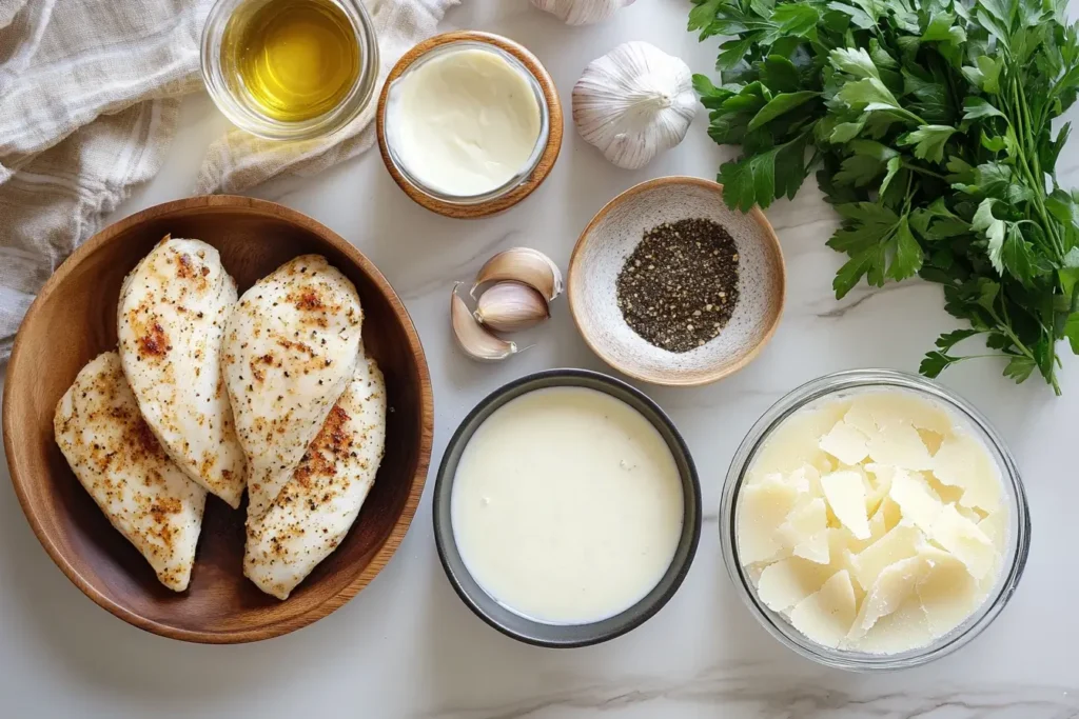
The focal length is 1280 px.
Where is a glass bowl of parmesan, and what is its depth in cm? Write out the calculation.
Position in the image: (872, 521)
Edge pixels: (726, 478), (1024, 564)
Size in the image = sqrt((1024 - 726)^2 + (564 - 478)^2) = 310 px
True size ≈ 13.6 cm
Depth = focal length * true size / size in the image = 1280 * 13.6 / 310 = 56.2 cm
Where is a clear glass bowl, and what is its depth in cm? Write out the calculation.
Position in the image: (849, 390)
Edge pixels: (754, 425), (1000, 610)
Size in the image = sqrt((1000 - 754)^2 + (610 - 425)^2) = 308 px
True size ≈ 13.7 cm
Depth = focal length * true size / size in the image = 1280 * 13.7 / 308 = 56.9 cm
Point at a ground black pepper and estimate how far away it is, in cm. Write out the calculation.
Position in the image: (680, 283)
Edge pixels: (649, 342), (712, 221)
Size in the image = sqrt((712 - 649)^2 + (342 - 221)^2) = 136 px
True size ≈ 6.5 cm
Depth = focal length * true size / size in the image = 1280 * 6.5 / 136 = 61.2 cm
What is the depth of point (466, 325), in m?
0.603
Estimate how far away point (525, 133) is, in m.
0.587
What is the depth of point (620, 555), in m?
0.597
